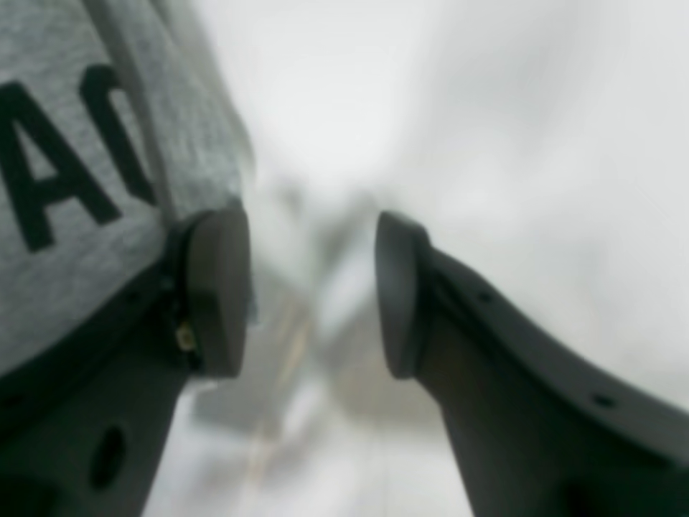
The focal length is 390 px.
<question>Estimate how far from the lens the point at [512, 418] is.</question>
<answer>Maybe 6.5 centimeters.</answer>
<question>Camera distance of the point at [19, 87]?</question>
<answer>9.8 centimeters or so.</answer>
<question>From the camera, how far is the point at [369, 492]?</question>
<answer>The camera is 11.8 centimeters from the point at [369, 492].</answer>
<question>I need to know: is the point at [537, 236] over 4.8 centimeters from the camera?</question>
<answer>Yes.</answer>
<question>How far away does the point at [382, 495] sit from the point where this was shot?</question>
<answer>Estimated at 11.8 centimeters.</answer>
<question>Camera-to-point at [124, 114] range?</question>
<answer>Somewhere near 10.3 centimeters.</answer>
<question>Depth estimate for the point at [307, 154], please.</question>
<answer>It's 11.8 centimeters away.</answer>
